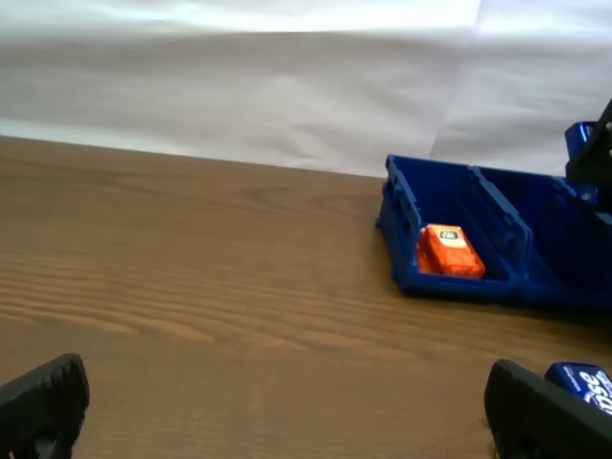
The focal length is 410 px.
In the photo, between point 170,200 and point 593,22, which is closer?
point 170,200

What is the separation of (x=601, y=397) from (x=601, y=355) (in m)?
0.097

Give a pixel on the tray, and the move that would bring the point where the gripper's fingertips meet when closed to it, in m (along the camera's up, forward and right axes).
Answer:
(523, 249), offset (0.019, 0.273, 0.194)

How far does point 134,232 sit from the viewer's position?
1.373ft

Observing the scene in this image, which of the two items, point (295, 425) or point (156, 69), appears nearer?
point (295, 425)

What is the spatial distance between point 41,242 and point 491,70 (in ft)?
1.907

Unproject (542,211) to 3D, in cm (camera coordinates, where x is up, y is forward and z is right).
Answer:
(2.1, 49.1, 27.0)

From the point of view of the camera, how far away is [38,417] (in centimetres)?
7.9

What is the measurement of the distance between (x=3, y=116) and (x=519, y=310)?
701mm

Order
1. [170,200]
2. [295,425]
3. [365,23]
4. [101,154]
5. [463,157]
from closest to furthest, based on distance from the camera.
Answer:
[295,425]
[170,200]
[365,23]
[101,154]
[463,157]

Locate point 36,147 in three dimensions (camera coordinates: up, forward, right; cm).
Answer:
(11.6, 55.2, -37.9)

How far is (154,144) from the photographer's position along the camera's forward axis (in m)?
0.597

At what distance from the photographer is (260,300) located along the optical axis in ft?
1.188

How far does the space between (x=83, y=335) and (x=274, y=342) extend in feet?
0.474

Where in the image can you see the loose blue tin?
(593, 395)

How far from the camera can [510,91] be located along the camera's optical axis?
0.585m

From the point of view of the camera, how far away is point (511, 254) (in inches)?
14.98

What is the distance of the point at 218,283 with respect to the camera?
0.372m

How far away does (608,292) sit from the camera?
15.45 inches
